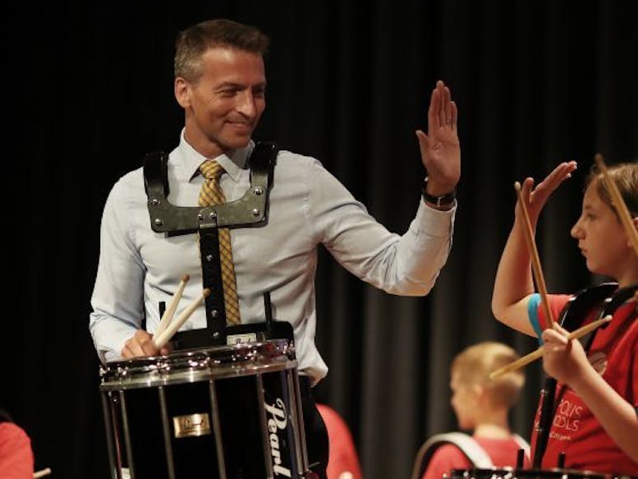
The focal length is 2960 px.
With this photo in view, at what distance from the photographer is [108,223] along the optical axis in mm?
7289

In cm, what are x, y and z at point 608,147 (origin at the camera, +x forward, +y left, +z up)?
(1120, -110, 35)

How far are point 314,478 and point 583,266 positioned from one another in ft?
16.5

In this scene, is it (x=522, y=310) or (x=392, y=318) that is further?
(x=392, y=318)

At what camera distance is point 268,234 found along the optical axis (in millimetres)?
6934

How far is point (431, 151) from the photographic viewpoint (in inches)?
264

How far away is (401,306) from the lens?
39.9ft

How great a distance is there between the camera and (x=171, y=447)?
239 inches

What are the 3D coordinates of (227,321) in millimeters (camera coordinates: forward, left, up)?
(6837, 211, -190)

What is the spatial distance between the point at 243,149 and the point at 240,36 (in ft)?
0.90

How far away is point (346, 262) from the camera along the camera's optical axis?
7.20 m

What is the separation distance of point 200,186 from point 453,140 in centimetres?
77

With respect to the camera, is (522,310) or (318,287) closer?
(522,310)

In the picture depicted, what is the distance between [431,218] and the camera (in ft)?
22.2

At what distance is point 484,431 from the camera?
35.0 feet

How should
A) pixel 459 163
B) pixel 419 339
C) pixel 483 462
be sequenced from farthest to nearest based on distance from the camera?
pixel 419 339 > pixel 483 462 > pixel 459 163

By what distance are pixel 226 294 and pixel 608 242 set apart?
3.48 feet

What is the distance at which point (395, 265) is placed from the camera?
23.0ft

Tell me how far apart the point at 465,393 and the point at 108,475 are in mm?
2704

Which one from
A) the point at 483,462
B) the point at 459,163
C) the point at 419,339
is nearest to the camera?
the point at 459,163

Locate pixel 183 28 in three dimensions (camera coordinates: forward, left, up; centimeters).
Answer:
(1312, 60, 94)

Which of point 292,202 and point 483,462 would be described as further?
point 483,462

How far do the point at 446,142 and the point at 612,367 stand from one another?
85cm
